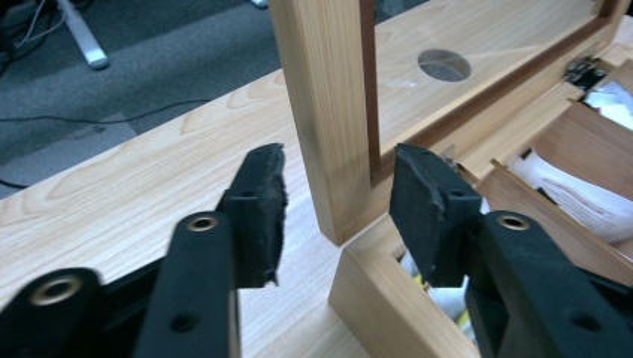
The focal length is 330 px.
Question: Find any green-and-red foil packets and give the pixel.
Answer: This photo doesn't show any green-and-red foil packets.

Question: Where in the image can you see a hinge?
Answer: x=582, y=70

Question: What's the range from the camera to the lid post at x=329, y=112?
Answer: The depth is 9 cm.

